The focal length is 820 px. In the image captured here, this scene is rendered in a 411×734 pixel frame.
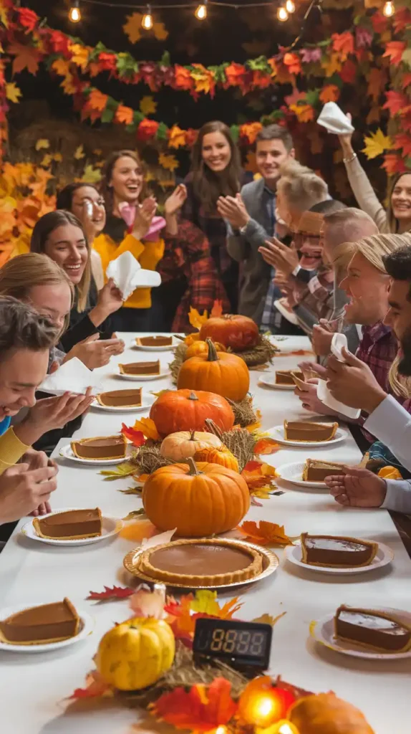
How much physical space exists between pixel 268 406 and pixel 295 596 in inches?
57.4

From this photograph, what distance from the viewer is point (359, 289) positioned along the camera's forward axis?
2584 millimetres

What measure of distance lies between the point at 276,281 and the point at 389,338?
1.17 meters

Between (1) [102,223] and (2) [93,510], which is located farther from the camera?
(1) [102,223]

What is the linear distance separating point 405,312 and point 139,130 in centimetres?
465

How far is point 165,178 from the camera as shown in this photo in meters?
6.39

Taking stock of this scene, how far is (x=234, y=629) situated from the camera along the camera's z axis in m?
1.09

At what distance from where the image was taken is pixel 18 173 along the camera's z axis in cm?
589

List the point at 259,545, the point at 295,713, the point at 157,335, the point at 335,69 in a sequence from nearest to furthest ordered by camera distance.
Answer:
1. the point at 295,713
2. the point at 259,545
3. the point at 157,335
4. the point at 335,69

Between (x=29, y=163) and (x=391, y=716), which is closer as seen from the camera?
(x=391, y=716)

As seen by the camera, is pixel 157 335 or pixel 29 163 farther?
pixel 29 163

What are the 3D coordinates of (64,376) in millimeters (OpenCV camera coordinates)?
(-343, 24, 1993)

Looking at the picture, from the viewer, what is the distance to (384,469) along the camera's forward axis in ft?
6.75

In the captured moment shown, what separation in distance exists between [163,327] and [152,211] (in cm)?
134

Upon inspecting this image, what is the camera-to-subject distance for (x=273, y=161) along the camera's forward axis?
211 inches

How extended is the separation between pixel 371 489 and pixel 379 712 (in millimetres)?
852

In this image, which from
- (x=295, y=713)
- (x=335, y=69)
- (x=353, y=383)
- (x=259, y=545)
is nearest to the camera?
(x=295, y=713)

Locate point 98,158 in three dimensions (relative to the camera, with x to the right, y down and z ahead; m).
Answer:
(-0.83, -1.61, 6.34)

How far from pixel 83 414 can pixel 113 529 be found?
112 cm

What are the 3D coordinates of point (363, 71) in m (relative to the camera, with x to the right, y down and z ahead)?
(1.08, -2.02, 5.59)

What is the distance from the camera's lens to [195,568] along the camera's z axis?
1442 mm

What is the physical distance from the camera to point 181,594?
1.41m

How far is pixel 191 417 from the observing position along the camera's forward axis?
7.32 ft
